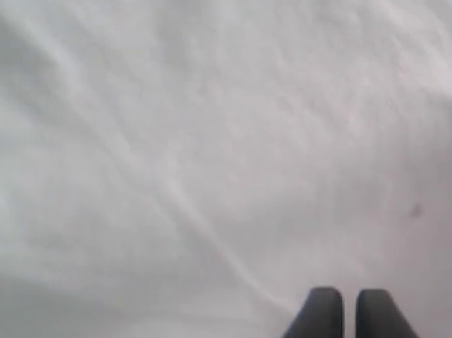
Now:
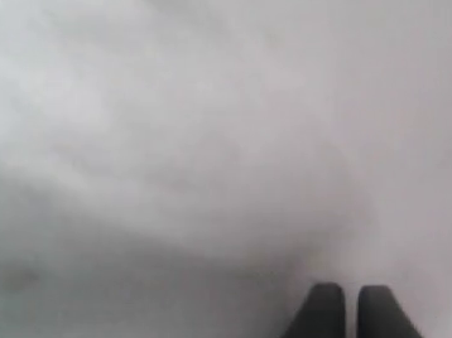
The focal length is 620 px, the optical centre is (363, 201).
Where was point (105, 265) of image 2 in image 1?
[8, 306]
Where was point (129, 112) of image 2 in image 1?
[23, 195]
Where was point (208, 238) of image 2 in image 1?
[91, 284]
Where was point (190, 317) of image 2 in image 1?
out of view
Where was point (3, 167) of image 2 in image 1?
out of view
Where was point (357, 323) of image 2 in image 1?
on the gripper
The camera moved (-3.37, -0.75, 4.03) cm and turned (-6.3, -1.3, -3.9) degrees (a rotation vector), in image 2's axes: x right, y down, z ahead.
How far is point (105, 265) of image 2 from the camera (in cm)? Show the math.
Same point in image 1: (8, 306)
Lens distortion: too large to triangulate
Depth by eye: about 9.7 cm
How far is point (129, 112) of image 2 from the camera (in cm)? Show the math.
Same point in image 1: (23, 195)
Lens distortion: small
Without the rotation = (23, 195) rotated by (6.3, 1.3, 3.9) degrees = (42, 104)
Disparity in x = 42 - 129 = -87 px
Pixels from centre = 42 - 363 = -321 px
Depth = (focal length * move right - pixels from centre * move ahead) / disparity = (620 * (-3.37) - (-321) * 4.03) / (-87) = (-2089.4 - (-1293.63)) / (-87) = -795.77 / (-87) = 9.1 cm
